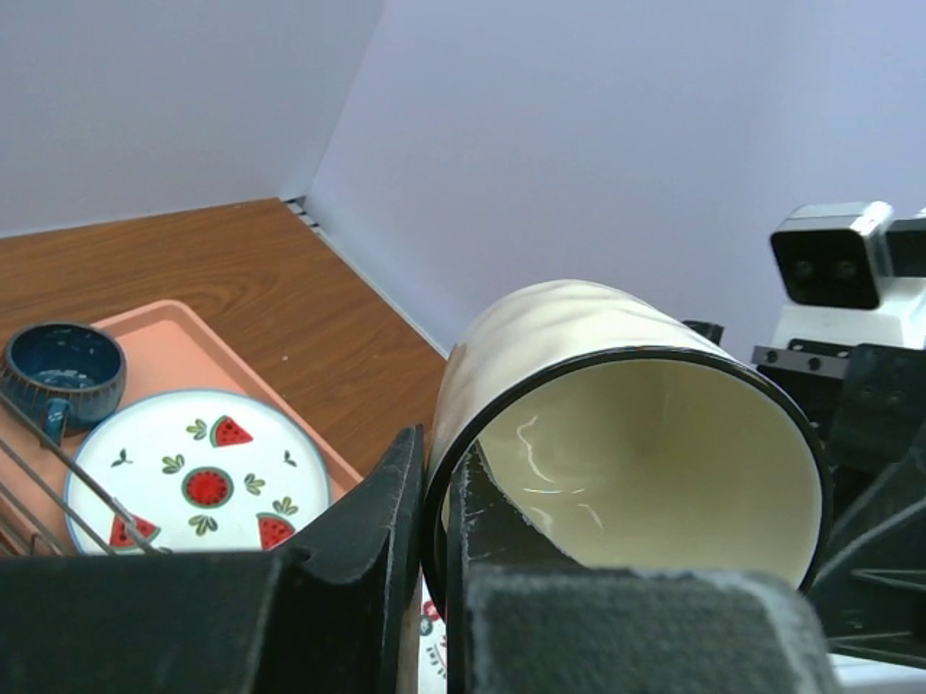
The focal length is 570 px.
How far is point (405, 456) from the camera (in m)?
0.120
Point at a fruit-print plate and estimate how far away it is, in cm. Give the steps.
Location: (196, 470)
Opposite edges: (141, 532), (276, 410)
Apparent size = √((276 - 141)² + (532 - 410)²) = 182 px
Real size ≈ 15.9 cm
Depth = focal length × real size / apparent size = 570 × 15.9 / 182 = 49.8 cm
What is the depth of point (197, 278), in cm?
67.4
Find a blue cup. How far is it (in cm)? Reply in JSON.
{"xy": [58, 373], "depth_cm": 45.9}
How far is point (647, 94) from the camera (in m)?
0.633
